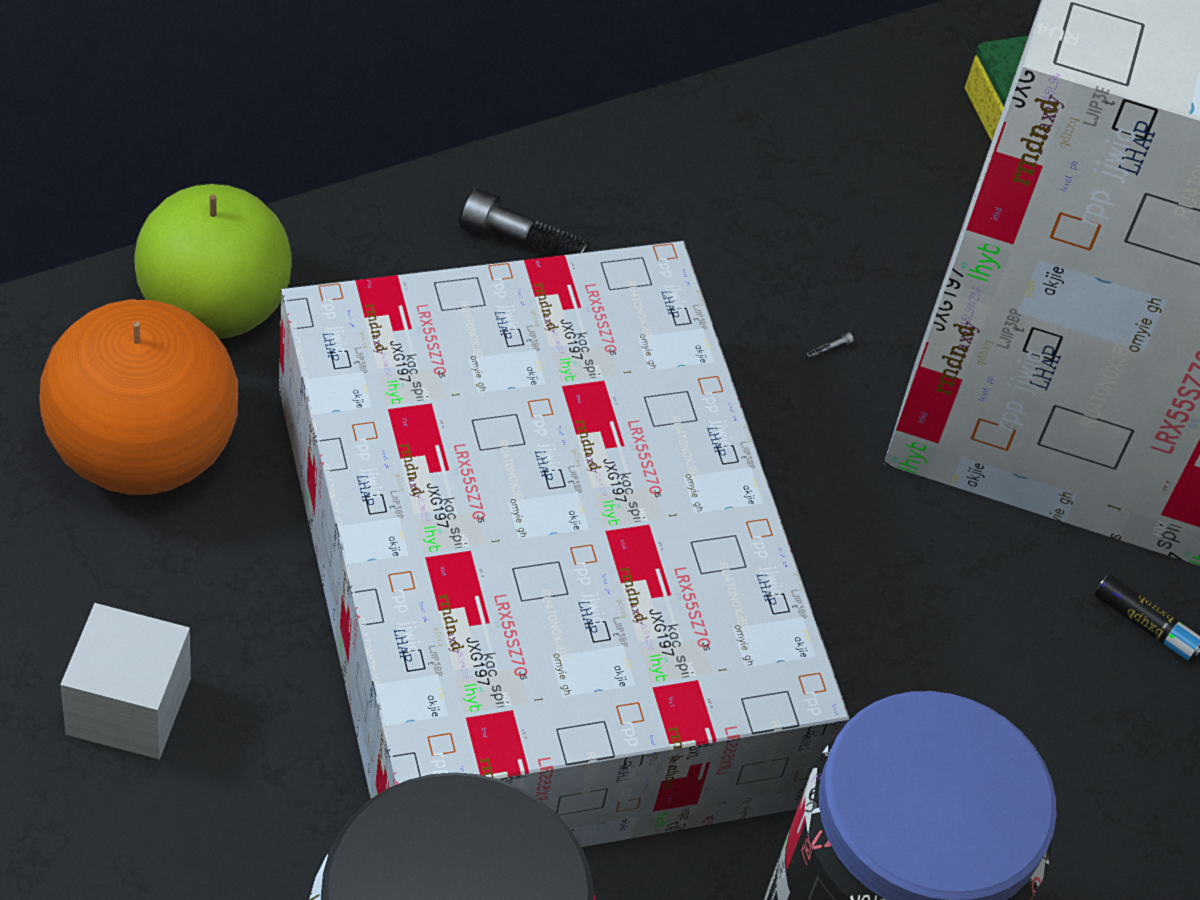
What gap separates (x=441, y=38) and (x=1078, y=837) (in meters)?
0.685

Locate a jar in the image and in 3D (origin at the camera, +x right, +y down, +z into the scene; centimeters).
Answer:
(921, 808), at (10.1, 11.3, 81.4)

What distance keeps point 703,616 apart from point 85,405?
0.237 m

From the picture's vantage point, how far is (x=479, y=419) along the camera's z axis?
37.12 inches

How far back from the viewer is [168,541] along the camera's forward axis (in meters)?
0.972

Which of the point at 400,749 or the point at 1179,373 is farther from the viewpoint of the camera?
the point at 1179,373

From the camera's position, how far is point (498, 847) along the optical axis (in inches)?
29.23

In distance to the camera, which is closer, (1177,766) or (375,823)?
(375,823)

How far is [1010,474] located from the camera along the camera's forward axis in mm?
1013

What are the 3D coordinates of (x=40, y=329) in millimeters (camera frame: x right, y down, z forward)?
(-222, -48, 1024)

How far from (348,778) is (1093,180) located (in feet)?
1.099

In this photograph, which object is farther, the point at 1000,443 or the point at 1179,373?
the point at 1000,443

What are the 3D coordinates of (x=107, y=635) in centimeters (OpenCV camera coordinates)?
(-17.3, 6.5, 90.5)

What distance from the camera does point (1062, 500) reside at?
1.016 m

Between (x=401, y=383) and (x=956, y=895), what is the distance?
0.941ft

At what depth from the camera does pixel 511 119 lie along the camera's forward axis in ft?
5.059

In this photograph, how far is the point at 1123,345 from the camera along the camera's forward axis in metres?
0.938

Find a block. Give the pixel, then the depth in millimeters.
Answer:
(126, 680), 896 millimeters

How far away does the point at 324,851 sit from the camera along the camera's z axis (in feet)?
2.968
